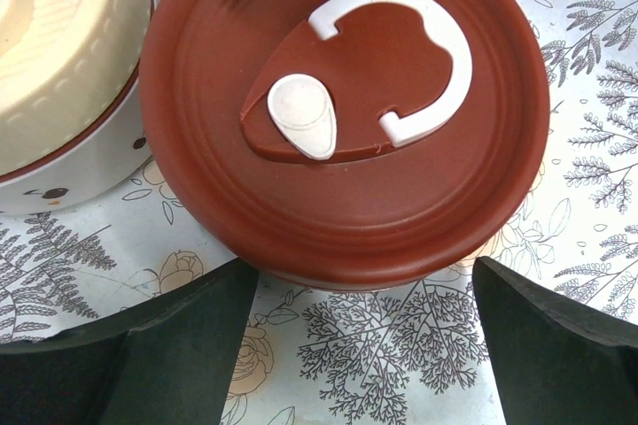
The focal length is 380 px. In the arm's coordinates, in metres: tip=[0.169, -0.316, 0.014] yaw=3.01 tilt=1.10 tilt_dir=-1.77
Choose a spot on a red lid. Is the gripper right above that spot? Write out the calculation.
Red lid: at (346, 114)
Spot straight below the gripper: (365, 264)
Error right in the image: about -0.014 m
Error up in the image: about 0.034 m
Image right, in the arm's axes = (cos(yaw), sin(yaw)) = (cos(3.01), sin(3.01)) = (-0.991, 0.131)
Image up, in the arm's axes = (-sin(yaw), cos(yaw)) = (-0.131, -0.991)
Move = error right * image right + error up * image up = -0.014 * (-0.991, 0.131) + 0.034 * (-0.131, -0.991) = (0.009, -0.036) m
Target = tip + move = (0.169, -0.316) + (0.009, -0.036) = (0.178, -0.352) m
Length of the move = sqrt(0.009^2 + (-0.036)^2) = 0.037 m
Lined up (within 0.02 m)? 0.037 >= 0.02, so no
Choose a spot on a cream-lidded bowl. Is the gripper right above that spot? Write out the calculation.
Cream-lidded bowl: at (67, 43)
Spot straight below the gripper: (365, 264)
Error right in the image: about -0.083 m
Error up in the image: about 0.048 m
Image right, in the arm's axes = (cos(yaw), sin(yaw)) = (cos(3.01), sin(3.01)) = (-0.991, 0.131)
Image up, in the arm's axes = (-sin(yaw), cos(yaw)) = (-0.131, -0.991)
Move = error right * image right + error up * image up = -0.083 * (-0.991, 0.131) + 0.048 * (-0.131, -0.991) = (0.076, -0.058) m
Target = tip + move = (0.169, -0.316) + (0.076, -0.058) = (0.245, -0.374) m
Length of the move = sqrt(0.076^2 + (-0.058)^2) = 0.096 m
Lined up (within 0.02 m)? 0.096 >= 0.02, so no
